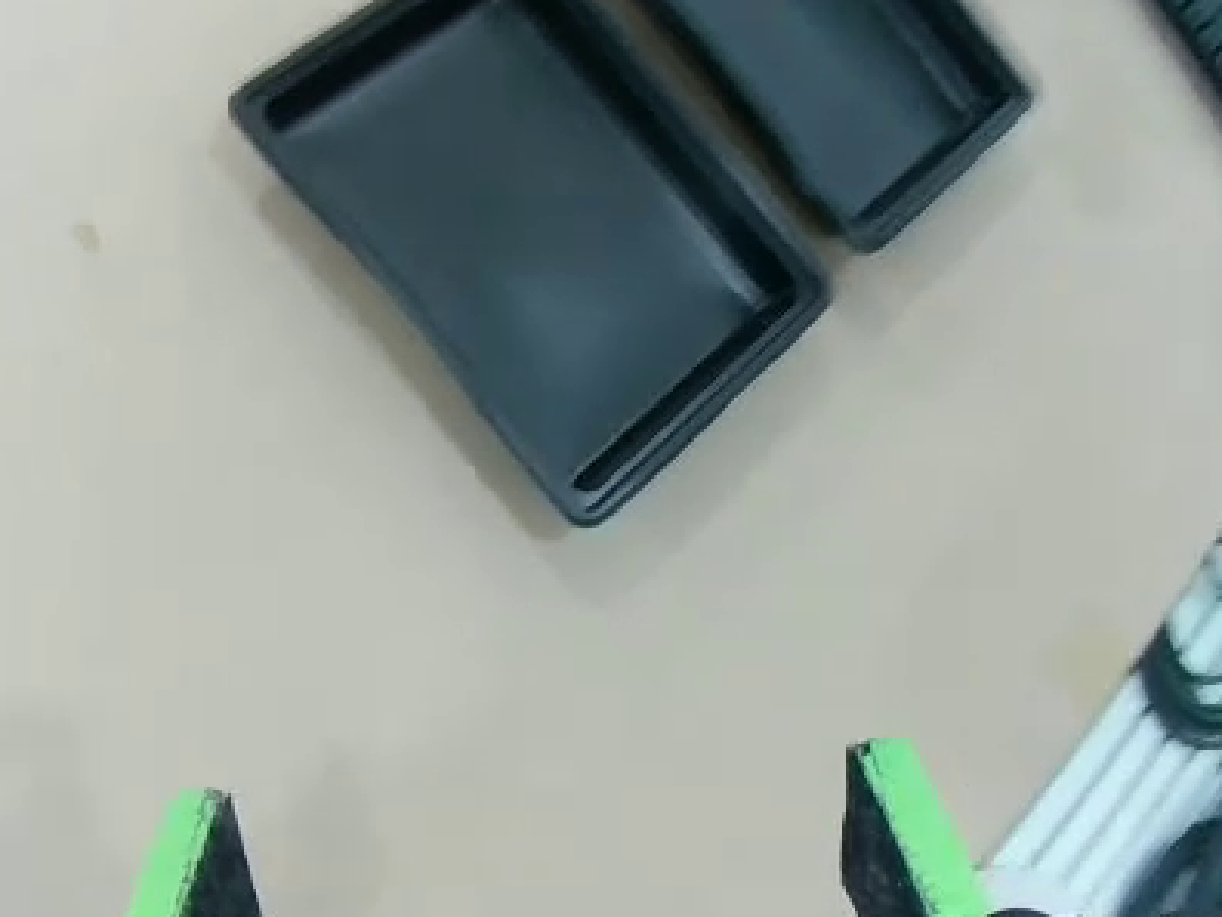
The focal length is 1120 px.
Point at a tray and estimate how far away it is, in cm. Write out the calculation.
Pixel: (482, 134)
Edge pixels: (371, 7), (712, 415)
Apparent size = √((712 − 371)² + (415 − 7)²) = 532 px
Actual size ≈ 18.8 cm
Depth = focal length × actual size ÷ apparent size = 1120 × 18.8 ÷ 532 = 39.6 cm
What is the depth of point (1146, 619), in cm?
47.3
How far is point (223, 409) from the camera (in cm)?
36.0
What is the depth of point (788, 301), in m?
0.410
